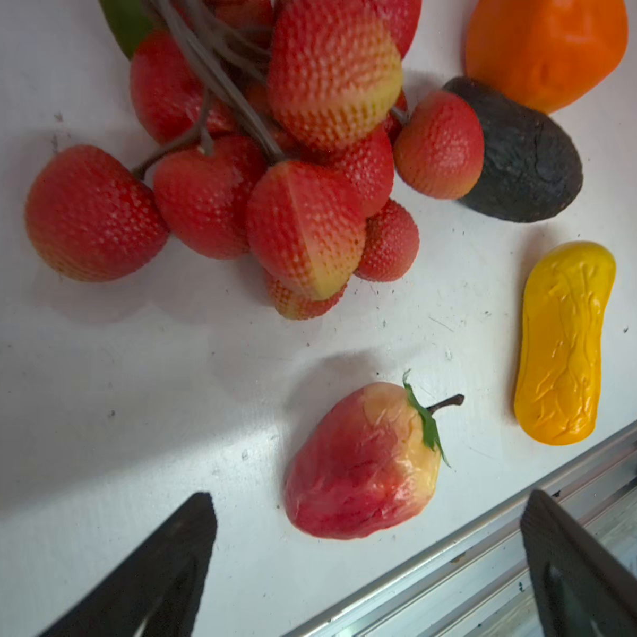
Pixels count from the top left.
Prompt: Once the photo is flipped top to bottom, which side of the frame holds the dark avocado at x=531, y=178, right or left?
Response: right

Prompt: In a NumPy image array indexed as img[row, col] with row 0 at the top, is the row index of the yellow-orange gourd at x=570, y=282 smaller than that of the dark avocado at x=531, y=178?
Response: no

